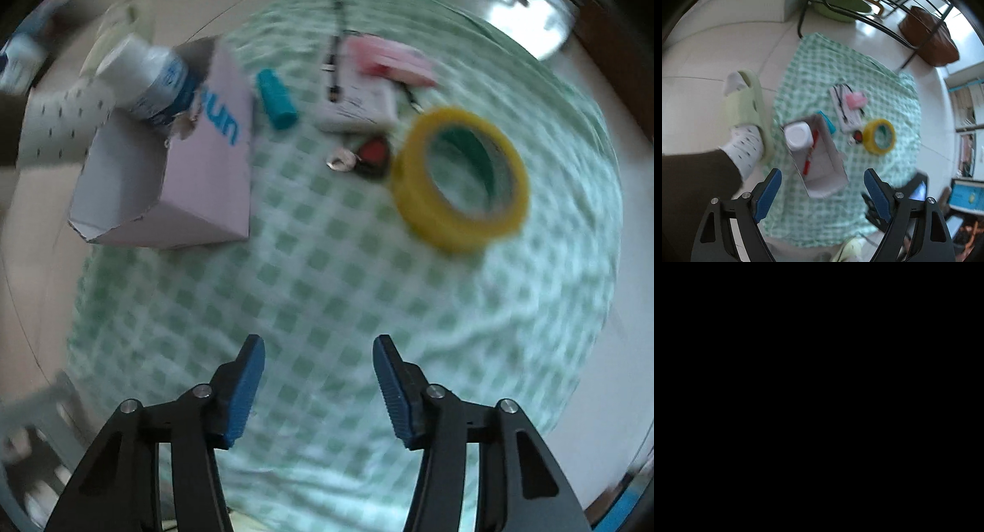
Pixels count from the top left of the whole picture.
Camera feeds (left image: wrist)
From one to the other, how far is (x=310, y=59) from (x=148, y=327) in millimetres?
367

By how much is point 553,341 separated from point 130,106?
47.9 centimetres

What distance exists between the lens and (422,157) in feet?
0.71

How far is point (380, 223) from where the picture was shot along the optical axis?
26.0 centimetres

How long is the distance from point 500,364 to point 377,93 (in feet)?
0.99

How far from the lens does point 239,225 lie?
0.25m

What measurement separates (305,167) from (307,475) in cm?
33.5

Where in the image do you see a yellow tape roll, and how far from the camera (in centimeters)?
(461, 179), 24.7 centimeters

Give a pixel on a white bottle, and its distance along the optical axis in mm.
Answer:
[150,80], 158 mm

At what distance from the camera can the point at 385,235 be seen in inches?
10.24

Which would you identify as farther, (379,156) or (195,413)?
(379,156)

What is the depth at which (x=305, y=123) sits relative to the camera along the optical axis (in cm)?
27.0

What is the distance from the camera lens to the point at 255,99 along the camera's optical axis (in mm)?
272

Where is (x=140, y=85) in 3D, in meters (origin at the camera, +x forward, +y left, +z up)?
(0.156, 0.149, 0.150)

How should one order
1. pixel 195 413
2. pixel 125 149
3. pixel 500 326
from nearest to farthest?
pixel 195 413
pixel 125 149
pixel 500 326

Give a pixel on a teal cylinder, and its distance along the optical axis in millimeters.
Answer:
(276, 99), 245 millimeters

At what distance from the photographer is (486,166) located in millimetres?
231

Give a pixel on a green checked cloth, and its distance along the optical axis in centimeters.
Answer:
[323,289], 26.9 centimeters

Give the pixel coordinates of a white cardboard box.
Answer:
(205, 170)

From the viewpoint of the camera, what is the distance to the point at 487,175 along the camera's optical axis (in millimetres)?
234

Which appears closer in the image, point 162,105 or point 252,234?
point 162,105

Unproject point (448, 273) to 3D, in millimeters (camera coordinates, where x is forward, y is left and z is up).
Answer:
(251, -114, -6)
